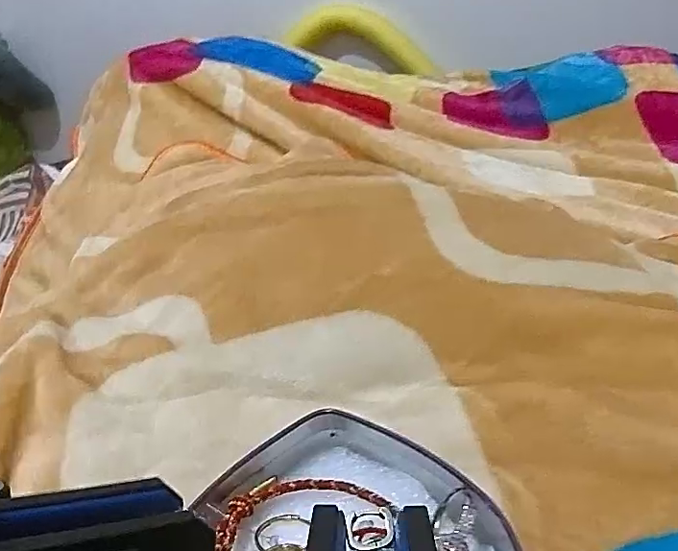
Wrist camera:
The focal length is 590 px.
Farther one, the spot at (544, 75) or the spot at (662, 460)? Looks like the spot at (544, 75).
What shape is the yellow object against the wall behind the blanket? The part that shows is curved like an arch.
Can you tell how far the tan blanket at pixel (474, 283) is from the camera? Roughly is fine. Roughly 26 centimetres from the viewpoint.
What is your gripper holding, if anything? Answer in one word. Unclear
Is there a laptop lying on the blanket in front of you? No, there is no laptop on the blanket.
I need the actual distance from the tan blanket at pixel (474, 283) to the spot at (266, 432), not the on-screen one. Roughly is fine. About 11 centimetres apart.
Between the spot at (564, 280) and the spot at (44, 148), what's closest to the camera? Looks like the spot at (564, 280).
